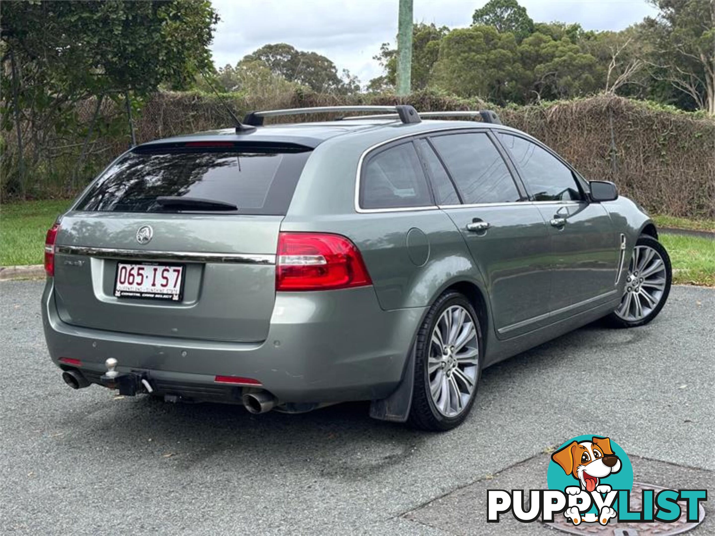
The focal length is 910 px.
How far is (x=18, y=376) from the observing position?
6012 mm

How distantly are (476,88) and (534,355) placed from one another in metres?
50.6

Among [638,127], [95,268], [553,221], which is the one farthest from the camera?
[638,127]

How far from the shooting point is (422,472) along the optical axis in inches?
166

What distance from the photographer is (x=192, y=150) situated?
4.75 m

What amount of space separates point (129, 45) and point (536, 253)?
10.6 m

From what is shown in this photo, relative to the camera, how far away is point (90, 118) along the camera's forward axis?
1831 centimetres

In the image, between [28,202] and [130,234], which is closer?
[130,234]

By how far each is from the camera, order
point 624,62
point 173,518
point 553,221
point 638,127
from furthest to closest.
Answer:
1. point 624,62
2. point 638,127
3. point 553,221
4. point 173,518

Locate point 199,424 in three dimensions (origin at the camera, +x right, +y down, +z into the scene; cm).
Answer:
(-87, 87, 501)

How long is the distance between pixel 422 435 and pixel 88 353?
5.71 ft

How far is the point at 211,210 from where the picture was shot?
14.1ft

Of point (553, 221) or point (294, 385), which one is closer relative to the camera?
point (294, 385)

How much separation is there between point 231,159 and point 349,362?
1198 millimetres

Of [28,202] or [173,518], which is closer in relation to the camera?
[173,518]

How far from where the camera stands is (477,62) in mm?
54781

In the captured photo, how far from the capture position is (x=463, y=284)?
16.1 ft

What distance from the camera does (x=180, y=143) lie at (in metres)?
4.81

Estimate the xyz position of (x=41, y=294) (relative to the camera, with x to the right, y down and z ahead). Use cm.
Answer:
(-317, 27, 912)

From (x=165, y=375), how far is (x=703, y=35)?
4847 centimetres

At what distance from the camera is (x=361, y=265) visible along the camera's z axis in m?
4.19

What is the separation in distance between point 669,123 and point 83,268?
12341 mm

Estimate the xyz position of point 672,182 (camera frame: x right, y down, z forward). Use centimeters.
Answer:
(517, -140, 1494)
